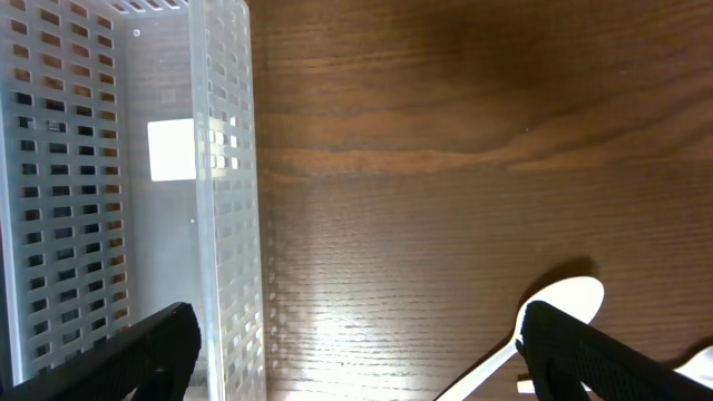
Measured from the fingertips, the white spoon at (575, 294) is twenty-one centimetres away.
